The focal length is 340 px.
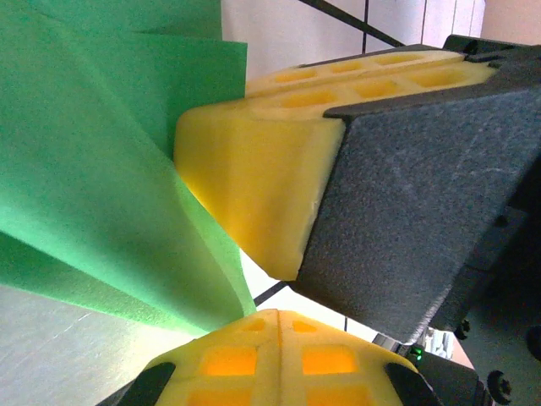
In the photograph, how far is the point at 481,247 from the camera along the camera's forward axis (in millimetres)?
67

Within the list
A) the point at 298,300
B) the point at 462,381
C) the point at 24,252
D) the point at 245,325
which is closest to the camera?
the point at 24,252

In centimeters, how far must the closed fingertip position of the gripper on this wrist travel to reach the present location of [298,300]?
4.9

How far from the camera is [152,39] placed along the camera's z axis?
6.8 centimetres

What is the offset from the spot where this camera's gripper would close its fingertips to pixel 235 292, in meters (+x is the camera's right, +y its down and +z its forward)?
(-0.011, -0.009, 0.004)

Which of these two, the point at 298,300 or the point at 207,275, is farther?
the point at 298,300

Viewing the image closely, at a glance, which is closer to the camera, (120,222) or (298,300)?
(120,222)

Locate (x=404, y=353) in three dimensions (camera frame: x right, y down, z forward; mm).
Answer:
(130, 142, 319)

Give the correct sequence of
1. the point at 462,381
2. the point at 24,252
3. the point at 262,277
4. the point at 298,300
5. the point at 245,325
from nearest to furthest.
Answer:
the point at 24,252 < the point at 245,325 < the point at 262,277 < the point at 298,300 < the point at 462,381

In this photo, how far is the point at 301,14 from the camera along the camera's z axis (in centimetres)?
11.0

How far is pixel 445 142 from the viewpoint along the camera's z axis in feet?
0.166

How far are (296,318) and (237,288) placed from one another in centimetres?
2.2

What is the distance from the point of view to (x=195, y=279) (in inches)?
3.27

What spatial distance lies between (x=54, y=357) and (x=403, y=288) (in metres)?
0.070

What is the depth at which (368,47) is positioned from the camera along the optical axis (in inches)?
6.21

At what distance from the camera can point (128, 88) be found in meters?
0.066

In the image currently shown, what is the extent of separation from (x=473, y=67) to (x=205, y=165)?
0.057m

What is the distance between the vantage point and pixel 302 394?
0.181 feet

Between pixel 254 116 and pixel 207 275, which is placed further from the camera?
pixel 207 275

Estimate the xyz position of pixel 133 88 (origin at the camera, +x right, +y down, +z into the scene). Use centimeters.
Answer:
(-2.7, -2.4, 6.7)

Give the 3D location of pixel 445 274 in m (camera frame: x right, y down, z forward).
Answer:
(0.035, 0.014, 0.065)

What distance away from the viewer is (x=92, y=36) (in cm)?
6.0

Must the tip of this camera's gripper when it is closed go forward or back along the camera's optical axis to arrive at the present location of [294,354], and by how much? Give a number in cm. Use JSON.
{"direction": "back", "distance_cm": 2.7}

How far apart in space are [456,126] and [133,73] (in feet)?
0.195

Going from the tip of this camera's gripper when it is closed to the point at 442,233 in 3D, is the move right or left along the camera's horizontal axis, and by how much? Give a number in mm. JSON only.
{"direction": "right", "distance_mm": 30}

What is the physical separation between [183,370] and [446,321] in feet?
0.201
